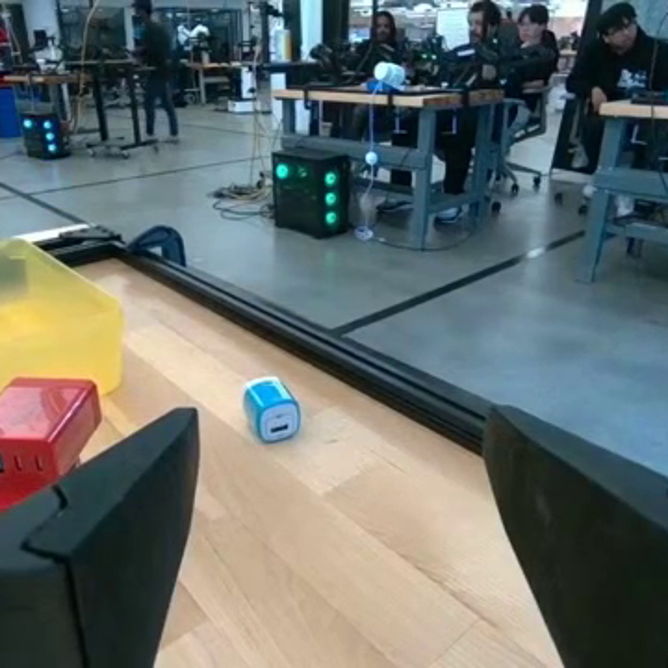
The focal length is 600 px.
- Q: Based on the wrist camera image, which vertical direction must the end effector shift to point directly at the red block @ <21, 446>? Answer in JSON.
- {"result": "down"}
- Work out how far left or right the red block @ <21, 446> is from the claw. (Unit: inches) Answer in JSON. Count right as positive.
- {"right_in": -5.1}
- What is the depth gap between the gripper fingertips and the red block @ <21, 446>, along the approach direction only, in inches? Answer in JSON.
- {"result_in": 5.2}
